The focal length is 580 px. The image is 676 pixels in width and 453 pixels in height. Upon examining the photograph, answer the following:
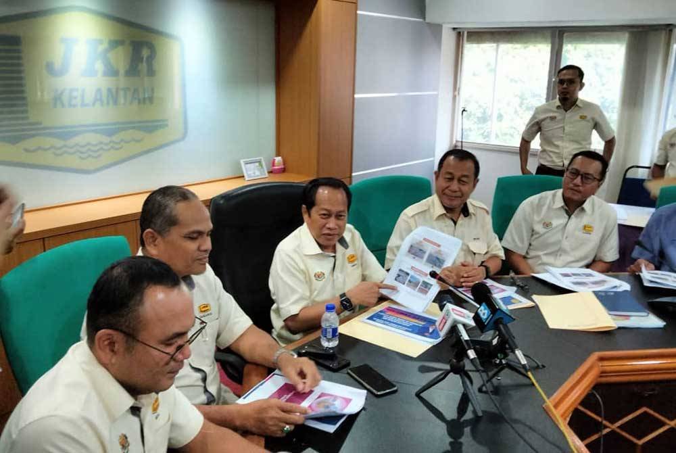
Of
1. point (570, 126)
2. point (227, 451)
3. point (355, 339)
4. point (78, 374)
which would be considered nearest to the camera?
point (78, 374)

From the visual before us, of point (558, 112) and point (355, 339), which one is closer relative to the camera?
point (355, 339)

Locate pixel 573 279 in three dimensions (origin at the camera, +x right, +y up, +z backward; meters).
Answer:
(1.01, -0.23, -2.48)

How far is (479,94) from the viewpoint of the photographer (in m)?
6.17

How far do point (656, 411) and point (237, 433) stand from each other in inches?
52.4

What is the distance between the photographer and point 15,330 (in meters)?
1.43

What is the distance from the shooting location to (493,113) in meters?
6.14

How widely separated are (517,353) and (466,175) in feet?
4.14

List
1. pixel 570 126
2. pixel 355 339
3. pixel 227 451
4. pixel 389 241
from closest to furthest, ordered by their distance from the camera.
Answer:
pixel 227 451 → pixel 355 339 → pixel 389 241 → pixel 570 126

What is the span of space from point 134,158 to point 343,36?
1761mm

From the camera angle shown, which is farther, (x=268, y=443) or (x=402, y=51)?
(x=402, y=51)

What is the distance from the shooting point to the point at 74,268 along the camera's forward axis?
5.34 feet

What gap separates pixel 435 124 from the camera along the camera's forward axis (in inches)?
223

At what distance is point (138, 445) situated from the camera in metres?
1.23

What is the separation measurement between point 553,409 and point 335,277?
1.01m

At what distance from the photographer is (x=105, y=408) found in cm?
113

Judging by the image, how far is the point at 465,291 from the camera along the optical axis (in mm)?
2365

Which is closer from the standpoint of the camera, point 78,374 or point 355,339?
point 78,374

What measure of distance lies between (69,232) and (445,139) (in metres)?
4.34

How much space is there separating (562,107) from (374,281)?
311 centimetres

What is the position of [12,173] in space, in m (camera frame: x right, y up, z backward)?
(-1.67, 0.27, -2.97)

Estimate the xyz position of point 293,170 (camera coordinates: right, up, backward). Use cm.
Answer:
(-34, 43, -444)

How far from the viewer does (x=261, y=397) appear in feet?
5.09
